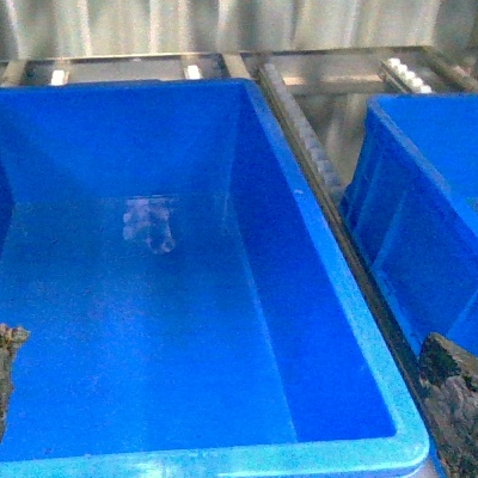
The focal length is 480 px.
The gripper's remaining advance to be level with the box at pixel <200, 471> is 7 centimeters.
